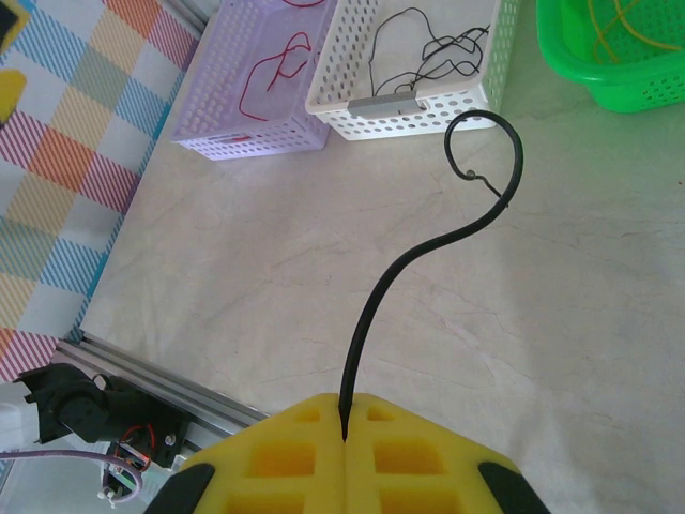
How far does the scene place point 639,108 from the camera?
0.357 meters

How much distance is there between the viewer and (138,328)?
0.659 m

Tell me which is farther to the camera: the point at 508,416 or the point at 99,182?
the point at 99,182

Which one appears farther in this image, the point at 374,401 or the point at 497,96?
the point at 497,96

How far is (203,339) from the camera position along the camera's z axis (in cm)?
56.8

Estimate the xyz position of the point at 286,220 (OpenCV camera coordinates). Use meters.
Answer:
(-0.068, -0.051, 0.561)

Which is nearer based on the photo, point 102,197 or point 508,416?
point 508,416

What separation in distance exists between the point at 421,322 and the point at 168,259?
44.8 centimetres

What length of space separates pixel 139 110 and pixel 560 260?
2.754 ft

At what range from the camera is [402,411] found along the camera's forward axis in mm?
82

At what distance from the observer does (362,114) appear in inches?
17.76

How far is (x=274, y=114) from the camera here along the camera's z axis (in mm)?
652

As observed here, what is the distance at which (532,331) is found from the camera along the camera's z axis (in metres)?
0.356

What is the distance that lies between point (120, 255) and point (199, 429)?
0.399m

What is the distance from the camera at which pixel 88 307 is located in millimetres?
763

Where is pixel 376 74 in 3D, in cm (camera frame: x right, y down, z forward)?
(5.2, -24.5, 55.7)

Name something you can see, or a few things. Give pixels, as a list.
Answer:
- black cable (369, 311)

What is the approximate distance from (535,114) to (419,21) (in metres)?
0.229
